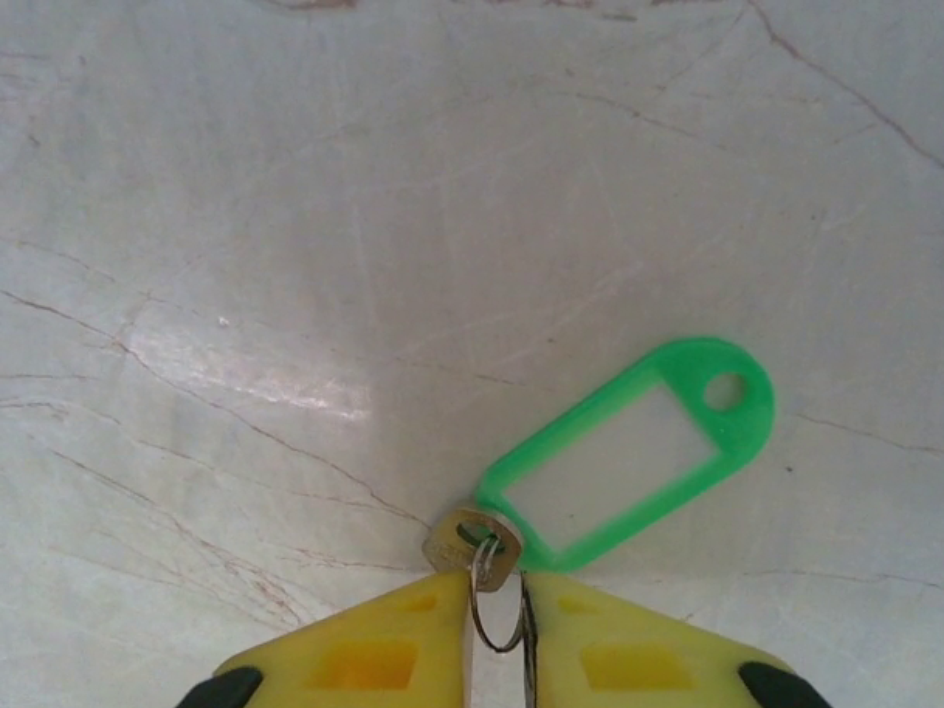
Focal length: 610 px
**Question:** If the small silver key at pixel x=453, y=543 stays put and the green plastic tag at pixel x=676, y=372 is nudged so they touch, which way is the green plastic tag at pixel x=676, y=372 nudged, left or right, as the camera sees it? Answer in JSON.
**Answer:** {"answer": "left"}

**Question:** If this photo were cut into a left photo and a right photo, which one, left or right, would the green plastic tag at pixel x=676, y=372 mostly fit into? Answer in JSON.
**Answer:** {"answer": "right"}

